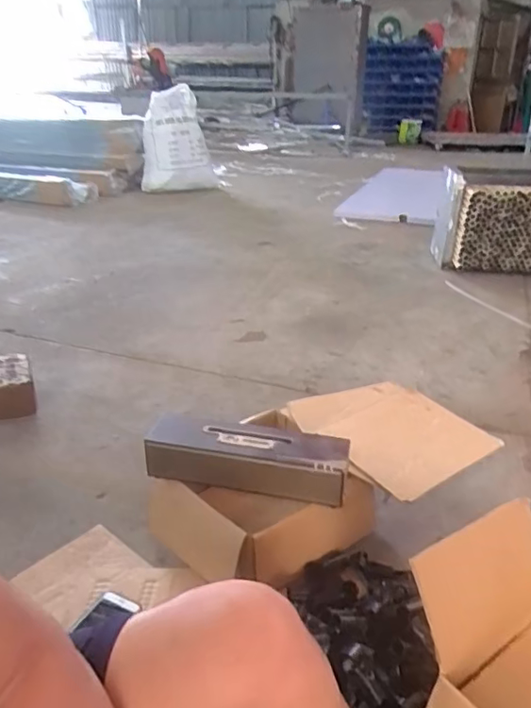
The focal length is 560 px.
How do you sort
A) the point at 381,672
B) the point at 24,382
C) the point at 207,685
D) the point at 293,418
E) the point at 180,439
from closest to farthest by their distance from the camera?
the point at 207,685 → the point at 381,672 → the point at 180,439 → the point at 293,418 → the point at 24,382

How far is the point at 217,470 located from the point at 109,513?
324 millimetres

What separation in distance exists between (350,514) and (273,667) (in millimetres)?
708

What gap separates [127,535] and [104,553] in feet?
0.21

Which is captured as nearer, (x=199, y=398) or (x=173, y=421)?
(x=173, y=421)

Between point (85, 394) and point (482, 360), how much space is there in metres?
1.27

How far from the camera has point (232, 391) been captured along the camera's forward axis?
164.1 cm

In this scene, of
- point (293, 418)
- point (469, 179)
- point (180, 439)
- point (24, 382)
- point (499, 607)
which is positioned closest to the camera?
point (499, 607)

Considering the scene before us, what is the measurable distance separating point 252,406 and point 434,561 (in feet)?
3.16

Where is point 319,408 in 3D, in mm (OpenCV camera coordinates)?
(123, 124, 1273)

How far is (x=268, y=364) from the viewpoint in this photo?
1.78m

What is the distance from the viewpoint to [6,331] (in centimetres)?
225.3

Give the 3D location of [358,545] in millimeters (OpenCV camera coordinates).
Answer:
(179, 366, 1067)

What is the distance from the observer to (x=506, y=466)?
1300 mm

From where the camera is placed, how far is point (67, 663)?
0.36m

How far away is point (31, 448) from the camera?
1.48 m

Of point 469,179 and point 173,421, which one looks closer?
point 173,421

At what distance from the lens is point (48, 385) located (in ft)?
5.82

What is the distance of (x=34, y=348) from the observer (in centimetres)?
202.5

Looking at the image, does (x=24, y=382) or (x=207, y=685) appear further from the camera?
(x=24, y=382)

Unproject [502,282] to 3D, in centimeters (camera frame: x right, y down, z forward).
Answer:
(103.5, -31.1, 243.8)

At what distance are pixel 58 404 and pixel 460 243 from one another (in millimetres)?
1904

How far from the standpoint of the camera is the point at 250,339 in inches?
76.92
